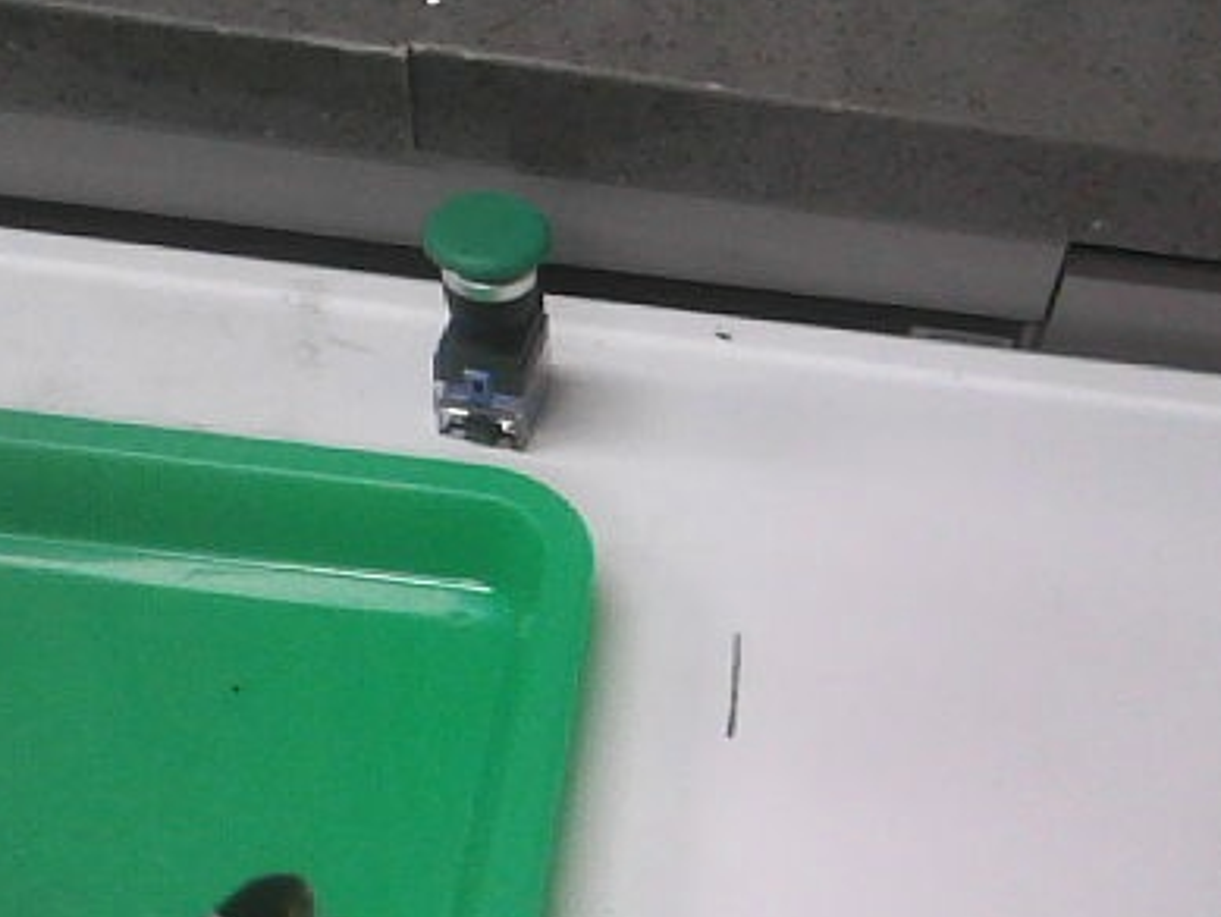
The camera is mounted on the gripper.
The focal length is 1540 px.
Question: Is the green button at (484, 237) slimmer than 80 millimeters?
Answer: Yes.

Question: To head to the green tray at (98, 670), should the green button at (484, 237) move down or up in the image?
Answer: Down.

Question: Which way across the photo must the green tray at (98, 670) be dragged so that it reaches the green button at (484, 237)? Answer right or left.
Answer: Right.

